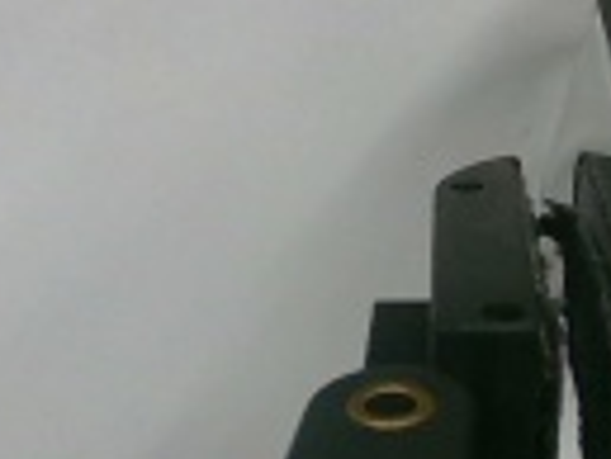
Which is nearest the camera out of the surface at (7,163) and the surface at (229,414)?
surface at (229,414)
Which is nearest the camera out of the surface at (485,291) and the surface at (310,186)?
surface at (485,291)
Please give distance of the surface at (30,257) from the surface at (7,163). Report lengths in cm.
2.4
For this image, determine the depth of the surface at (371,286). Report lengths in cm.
21.3
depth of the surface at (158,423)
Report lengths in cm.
20.1
